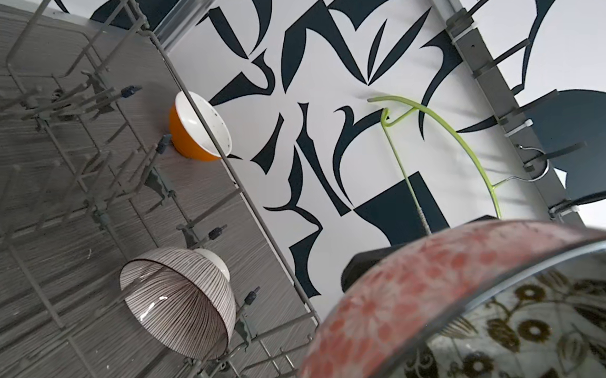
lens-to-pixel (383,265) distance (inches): 4
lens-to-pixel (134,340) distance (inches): 14
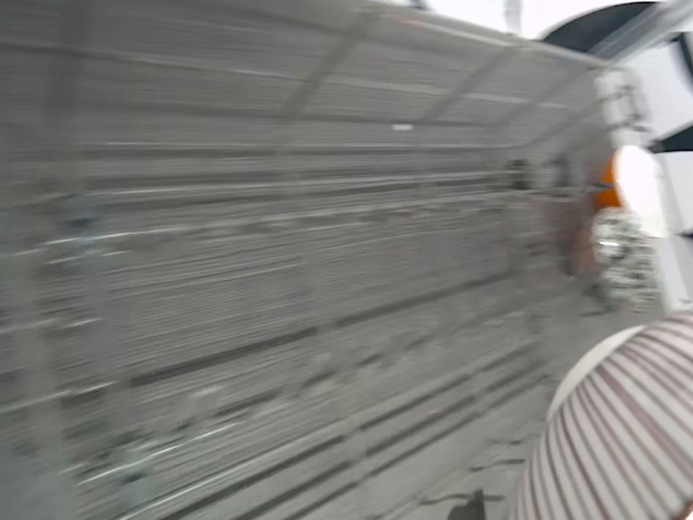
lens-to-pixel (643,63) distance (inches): 26
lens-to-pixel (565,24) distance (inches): 24
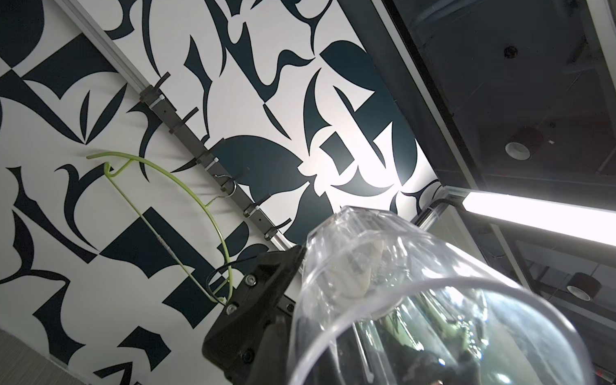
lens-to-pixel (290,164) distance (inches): 27
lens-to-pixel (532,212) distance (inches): 26
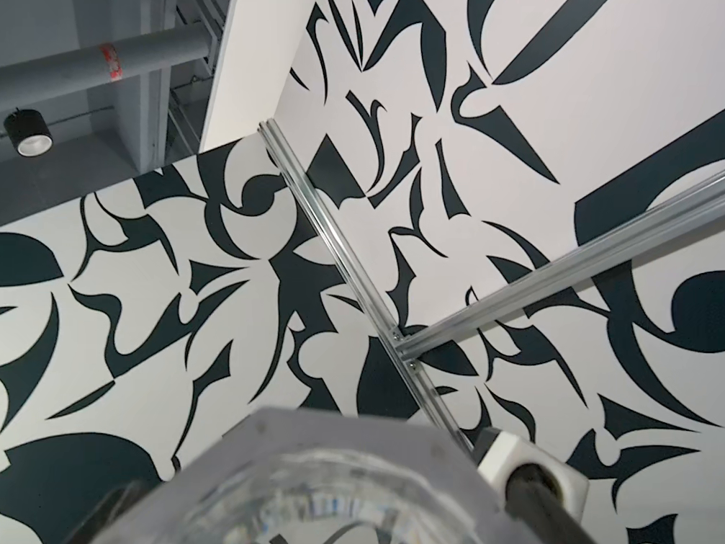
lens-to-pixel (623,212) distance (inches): 21
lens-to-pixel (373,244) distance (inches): 36
